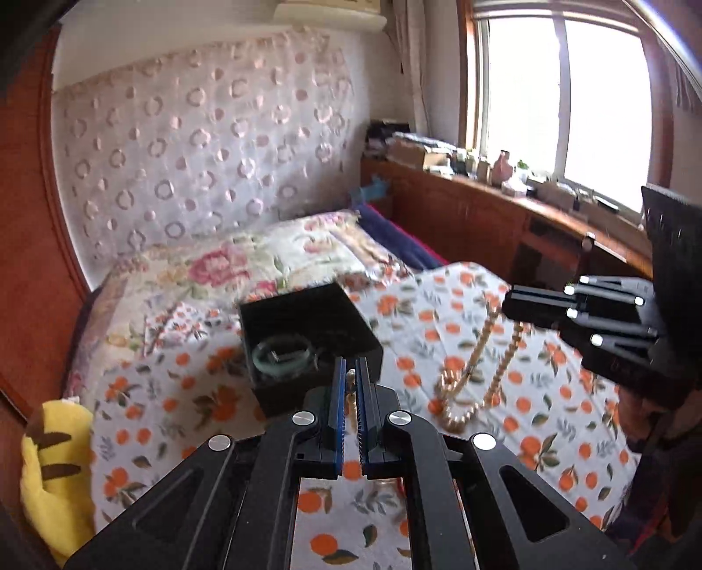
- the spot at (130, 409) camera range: 8.8 in.
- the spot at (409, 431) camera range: 2.8 in.
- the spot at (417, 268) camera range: 40.0 in.
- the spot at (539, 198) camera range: 49.2 in.
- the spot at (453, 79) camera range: 55.3 in.
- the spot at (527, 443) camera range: 8.1 in.
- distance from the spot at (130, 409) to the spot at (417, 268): 38.7 in.
